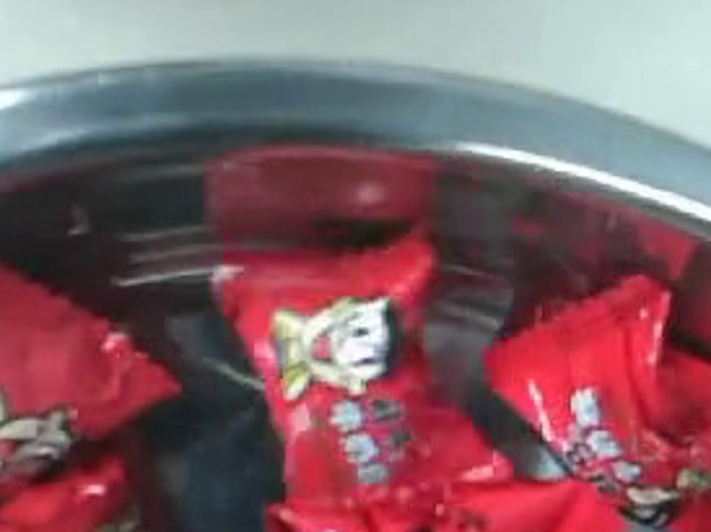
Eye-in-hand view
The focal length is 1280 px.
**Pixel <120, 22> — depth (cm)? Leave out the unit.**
16

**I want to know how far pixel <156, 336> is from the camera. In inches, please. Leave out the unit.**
6

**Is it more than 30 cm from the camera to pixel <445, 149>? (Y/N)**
N

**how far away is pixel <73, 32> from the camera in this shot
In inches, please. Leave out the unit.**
6

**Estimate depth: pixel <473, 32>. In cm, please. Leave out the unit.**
17

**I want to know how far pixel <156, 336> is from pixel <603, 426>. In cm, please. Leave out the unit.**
6

